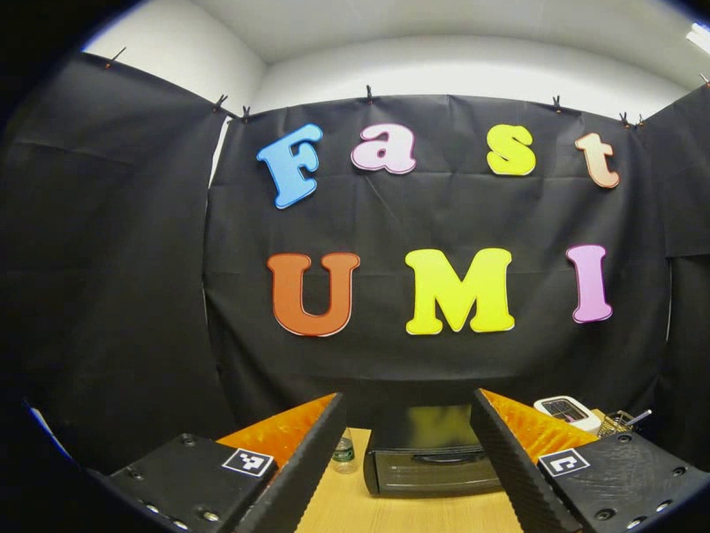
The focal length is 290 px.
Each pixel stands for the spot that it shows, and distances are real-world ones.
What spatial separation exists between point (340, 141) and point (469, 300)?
2.535 feet

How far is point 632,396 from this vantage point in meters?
0.552

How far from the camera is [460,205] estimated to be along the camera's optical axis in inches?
32.88

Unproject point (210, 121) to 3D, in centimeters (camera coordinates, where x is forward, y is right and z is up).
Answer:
(90.0, -63.2, 65.7)

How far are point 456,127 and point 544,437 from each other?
1.065 metres

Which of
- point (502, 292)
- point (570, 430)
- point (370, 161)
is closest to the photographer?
point (570, 430)

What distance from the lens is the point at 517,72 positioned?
0.856 metres

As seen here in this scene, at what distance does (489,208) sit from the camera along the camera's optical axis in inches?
32.19

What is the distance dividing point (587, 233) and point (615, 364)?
0.553 meters

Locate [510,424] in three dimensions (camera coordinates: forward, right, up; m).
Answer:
(0.087, 0.061, -0.076)

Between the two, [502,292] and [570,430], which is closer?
[570,430]

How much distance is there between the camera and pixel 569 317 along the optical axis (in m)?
0.685

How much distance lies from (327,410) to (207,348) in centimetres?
93.8

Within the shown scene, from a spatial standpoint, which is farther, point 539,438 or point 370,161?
point 370,161

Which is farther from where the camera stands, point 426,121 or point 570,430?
point 426,121

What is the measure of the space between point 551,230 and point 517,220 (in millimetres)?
123

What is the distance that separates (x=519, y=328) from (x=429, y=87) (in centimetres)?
113.1

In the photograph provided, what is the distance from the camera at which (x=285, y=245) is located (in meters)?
0.938

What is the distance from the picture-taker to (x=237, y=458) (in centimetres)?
6.5

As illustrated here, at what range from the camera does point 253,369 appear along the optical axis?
2.934 ft

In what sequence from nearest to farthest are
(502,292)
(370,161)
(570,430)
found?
(570,430)
(502,292)
(370,161)

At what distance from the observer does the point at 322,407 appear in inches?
5.00

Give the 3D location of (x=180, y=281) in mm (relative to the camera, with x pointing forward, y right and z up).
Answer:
(819, -597, -51)
